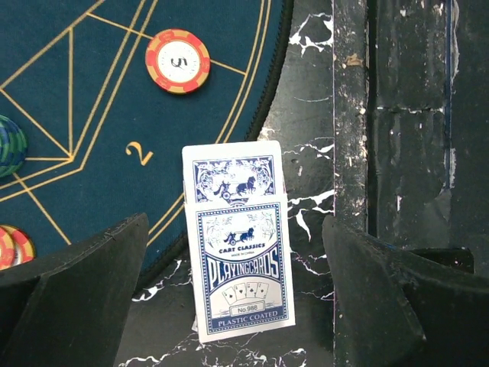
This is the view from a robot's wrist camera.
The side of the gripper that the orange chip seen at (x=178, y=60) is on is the left.
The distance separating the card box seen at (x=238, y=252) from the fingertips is 1.9 inches.
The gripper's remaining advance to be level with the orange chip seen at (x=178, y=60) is 4.0 inches.
